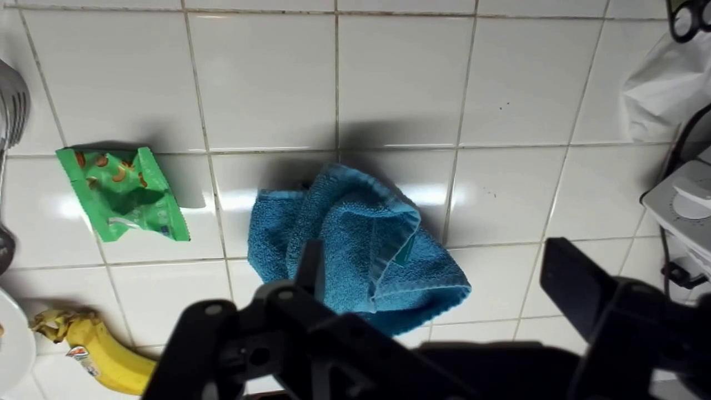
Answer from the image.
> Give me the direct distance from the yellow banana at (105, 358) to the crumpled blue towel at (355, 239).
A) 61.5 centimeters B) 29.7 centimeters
B) 29.7 centimeters
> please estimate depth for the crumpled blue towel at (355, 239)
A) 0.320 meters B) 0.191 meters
A) 0.320 meters
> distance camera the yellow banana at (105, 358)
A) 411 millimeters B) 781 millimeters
A) 411 millimeters
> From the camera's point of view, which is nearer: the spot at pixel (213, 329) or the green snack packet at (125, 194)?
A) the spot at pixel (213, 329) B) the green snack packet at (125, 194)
A) the spot at pixel (213, 329)
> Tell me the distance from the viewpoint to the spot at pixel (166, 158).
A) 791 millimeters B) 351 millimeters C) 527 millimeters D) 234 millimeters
B) 351 millimeters
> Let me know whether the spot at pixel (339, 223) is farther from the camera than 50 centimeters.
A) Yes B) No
B) No
